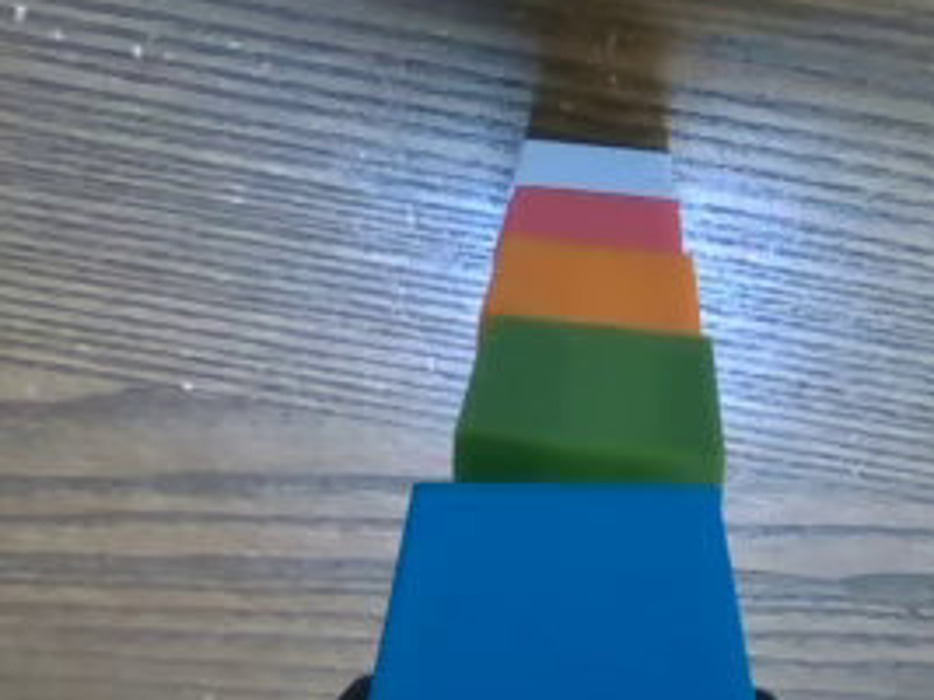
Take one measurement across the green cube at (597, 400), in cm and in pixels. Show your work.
Actual size ≈ 2.6 cm
Endpoints: (467, 400), (718, 400)
Size in pixels = 718 - 467 = 251 px
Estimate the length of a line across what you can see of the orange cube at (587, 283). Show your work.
Actual size ≈ 2.5 cm
Endpoints: (494, 275), (696, 293)
Size in pixels = sqrt((696 - 494)^2 + (293 - 275)^2) = 203 px
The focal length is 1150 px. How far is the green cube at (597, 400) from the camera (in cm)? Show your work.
Distance = focal length * actual size / size in pixels = 1150 * 2.6 / 251 = 11.9 cm
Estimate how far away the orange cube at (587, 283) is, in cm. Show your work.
Distance = focal length * actual size / size in pixels = 1150 * 2.5 / 203 = 14.2 cm
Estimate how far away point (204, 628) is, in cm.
25.6
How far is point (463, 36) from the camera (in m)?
0.19
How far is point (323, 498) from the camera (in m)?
0.24
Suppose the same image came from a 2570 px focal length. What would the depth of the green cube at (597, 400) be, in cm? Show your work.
Distance = focal length * actual size / size in pixels = 2570 * 2.6 / 251 = 26.6 cm
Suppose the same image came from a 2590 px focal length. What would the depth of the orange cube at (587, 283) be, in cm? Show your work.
Distance = focal length * actual size / size in pixels = 2590 * 2.5 / 203 = 31.9 cm
